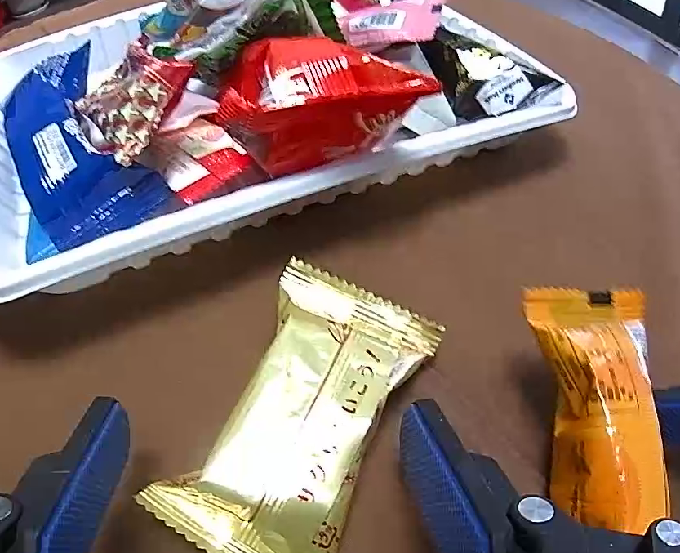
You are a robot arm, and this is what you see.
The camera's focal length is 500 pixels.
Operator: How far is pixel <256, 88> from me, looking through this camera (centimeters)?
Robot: 14.8
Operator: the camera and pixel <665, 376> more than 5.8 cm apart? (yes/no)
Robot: Yes
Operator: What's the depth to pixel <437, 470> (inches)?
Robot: 3.5
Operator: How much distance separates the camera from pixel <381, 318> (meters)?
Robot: 0.132
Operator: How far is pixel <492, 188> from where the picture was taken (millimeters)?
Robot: 199
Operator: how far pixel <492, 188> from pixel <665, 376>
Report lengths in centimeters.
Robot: 10.1
